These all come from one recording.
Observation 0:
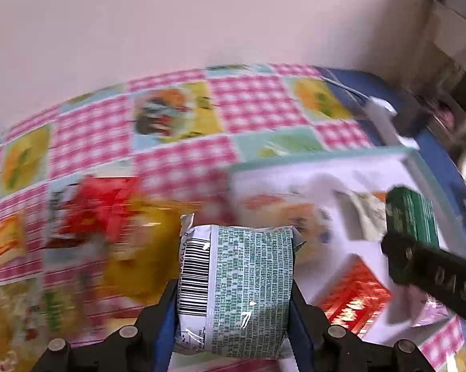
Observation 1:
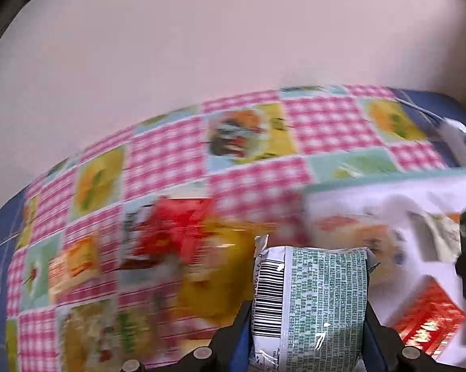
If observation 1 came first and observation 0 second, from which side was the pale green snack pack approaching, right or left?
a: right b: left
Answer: a: right
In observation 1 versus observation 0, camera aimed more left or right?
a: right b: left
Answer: b: left
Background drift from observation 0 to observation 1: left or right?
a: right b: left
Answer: a: right
